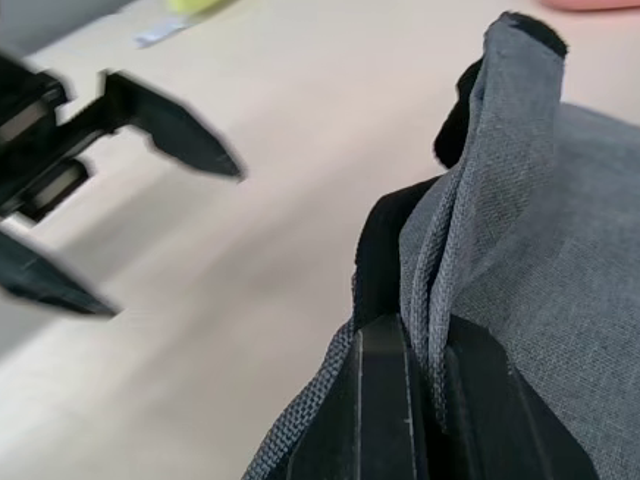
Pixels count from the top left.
### How far is point (x=537, y=160) from me, looking through this camera (centimeters)? A rough figure will do.
The photo places point (x=537, y=160) at a depth of 11cm.

### How far is point (x=529, y=146) from me, looking through this camera (centimeters)? A rough figure will do.
The photo places point (x=529, y=146) at a depth of 11cm.

### How far is point (x=590, y=216) from me, looking through this camera (centimeters)? A rough figure will do.
The photo places point (x=590, y=216) at a depth of 12cm.

### How far is point (x=173, y=332) from me, looking through this camera (centimeters)? A rough figure will do.
The photo places point (x=173, y=332) at a depth of 30cm.

### How far is point (x=532, y=194) from me, looking through this camera (centimeters)? A rough figure will do.
The photo places point (x=532, y=194) at a depth of 11cm.

